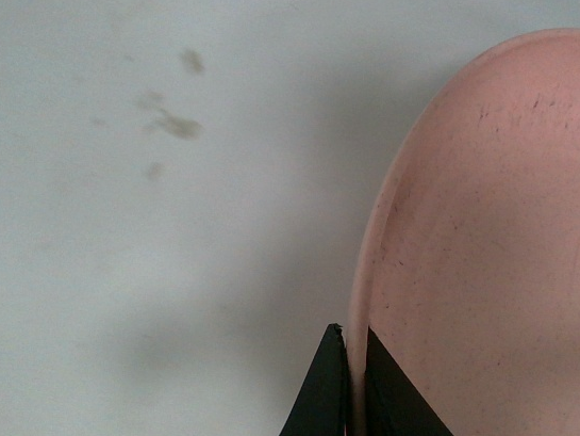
<question>Order the spot at 12,257 and the spot at 495,51 by distance to the camera: which is closest?
A. the spot at 495,51 B. the spot at 12,257</question>
<answer>A.</answer>
<question>Kindly provide the distance between the pink plate at 515,255 and the spot at 7,83.
A. 0.20 m B. 0.36 m</question>
<answer>A.</answer>
<question>Give me the range from the camera to the pink plate at 515,255.
A. 0.14 m B. 0.29 m</question>
<answer>A.</answer>
<question>What's the distance to the spot at 435,390 from the camera position?
A. 0.12 m B. 0.06 m</question>
<answer>A.</answer>
<question>How far away does the spot at 63,322 sit from the point where this was shot?
A. 0.15 m B. 0.08 m</question>
<answer>A.</answer>
